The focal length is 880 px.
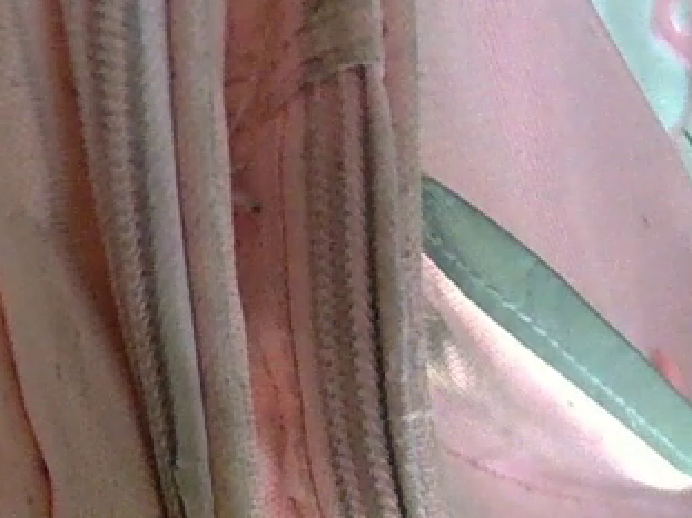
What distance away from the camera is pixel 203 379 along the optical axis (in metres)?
0.09

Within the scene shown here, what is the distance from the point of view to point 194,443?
8.9 cm

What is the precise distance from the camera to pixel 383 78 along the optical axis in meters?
0.10

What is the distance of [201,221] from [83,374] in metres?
0.02

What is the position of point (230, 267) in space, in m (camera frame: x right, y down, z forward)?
(-0.012, 0.001, 0.093)

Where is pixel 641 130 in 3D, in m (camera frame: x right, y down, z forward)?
(0.082, -0.035, 0.268)

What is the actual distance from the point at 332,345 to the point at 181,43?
0.04m

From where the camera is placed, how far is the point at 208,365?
0.09 meters

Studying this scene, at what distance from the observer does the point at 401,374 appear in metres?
0.10

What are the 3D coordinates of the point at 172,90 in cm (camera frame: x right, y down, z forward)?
(-1.8, -1.7, 9.1)

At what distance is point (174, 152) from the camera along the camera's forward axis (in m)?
0.09

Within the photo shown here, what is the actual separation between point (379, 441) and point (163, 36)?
0.168ft

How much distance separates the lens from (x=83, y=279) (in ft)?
0.31

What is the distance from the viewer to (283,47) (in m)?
0.11

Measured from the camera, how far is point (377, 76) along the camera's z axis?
103mm
